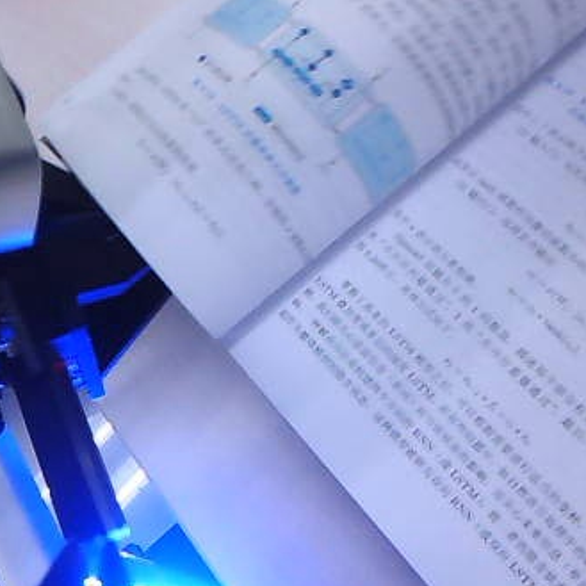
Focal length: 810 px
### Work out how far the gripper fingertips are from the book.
9.1 in

